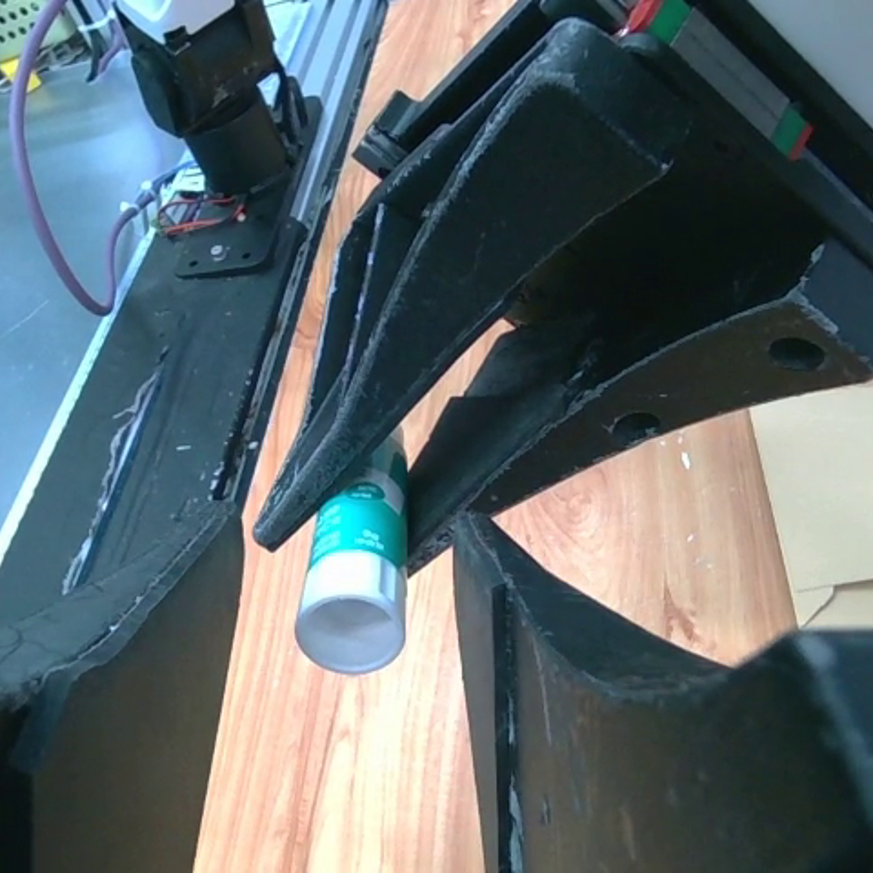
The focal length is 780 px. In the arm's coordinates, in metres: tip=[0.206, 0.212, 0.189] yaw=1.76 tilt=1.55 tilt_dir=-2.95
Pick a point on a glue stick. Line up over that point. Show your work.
Glue stick: at (353, 586)
Spot straight below the gripper: (347, 530)
Error right in the picture ≈ 0.003 m
Error up in the picture ≈ -0.016 m
Picture right, in the arm's axes = (cos(yaw), sin(yaw)) = (cos(1.76), sin(1.76)) = (-0.188, 0.982)
Picture up, in the arm's axes = (-sin(yaw), cos(yaw)) = (-0.982, -0.188)
Move = error right * picture right + error up * picture up = 0.003 * (-0.188, 0.982) + (-0.016) * (-0.982, -0.188) = (0.015, 0.006) m
New position = tip + move = (0.206, 0.212) + (0.015, 0.006) = (0.221, 0.218) m
Length of the move = sqrt(0.015^2 + 0.006^2) = 0.016 m
Lined up already (within 0.02 m)? 0.016 < 0.02, so yes
